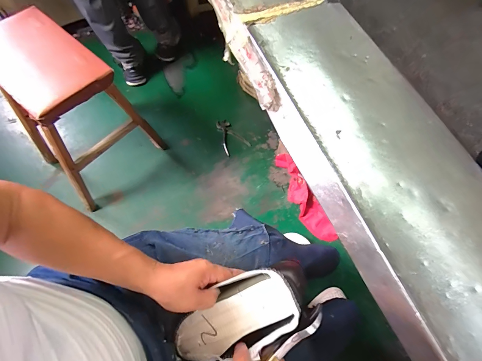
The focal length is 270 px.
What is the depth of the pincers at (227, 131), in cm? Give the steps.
Opposite edges: (215, 125), (230, 155)
Real size ≈ 15.6 cm
Apparent size = sqrt((230 - 215)^2 + (155 - 125)^2) = 34 px
Depth = focal length * real size / apparent size = 270 * 15.6 / 34 = 123.9 cm
